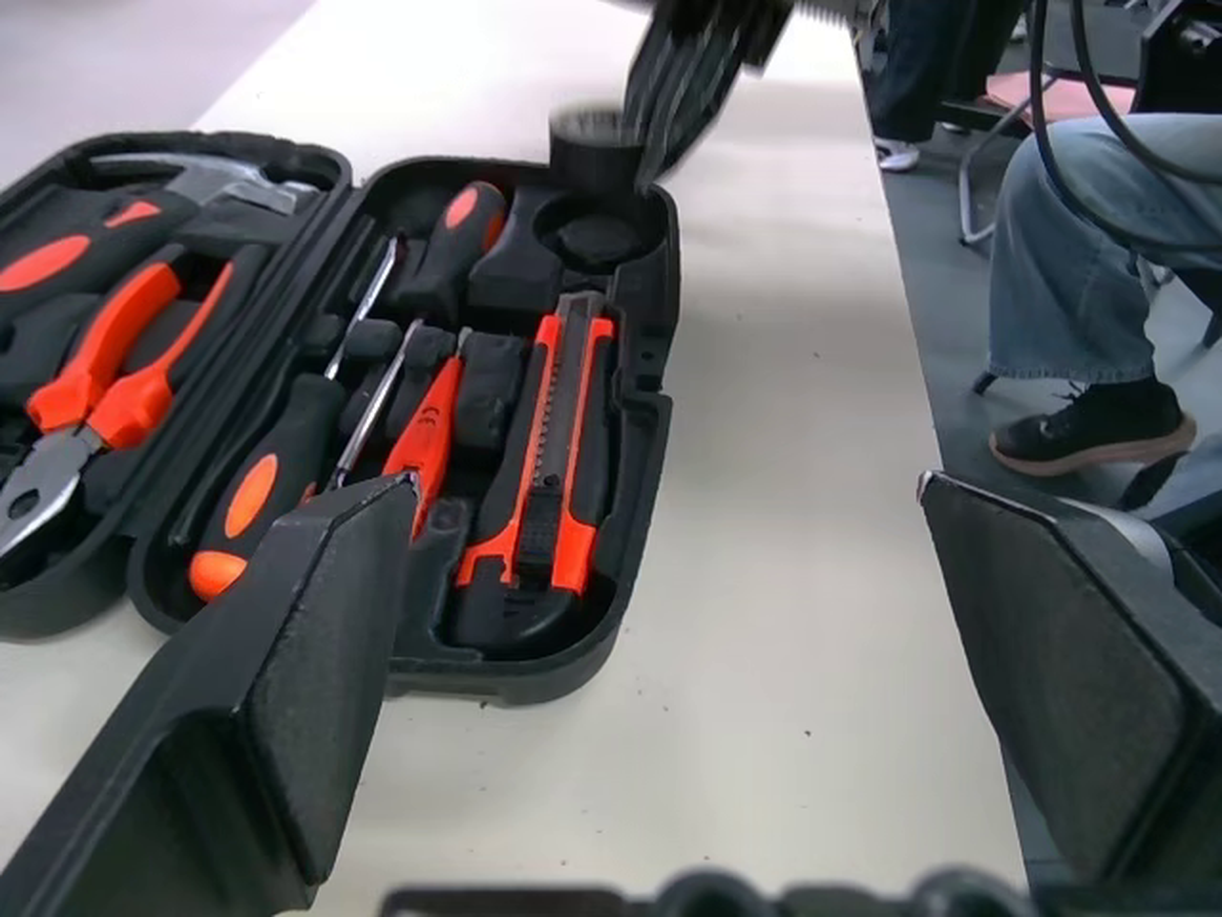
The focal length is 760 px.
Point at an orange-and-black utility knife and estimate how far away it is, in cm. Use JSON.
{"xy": [524, 572], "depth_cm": 21.5}
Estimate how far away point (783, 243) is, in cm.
35.1
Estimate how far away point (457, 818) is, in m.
0.186
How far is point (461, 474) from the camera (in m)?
0.247
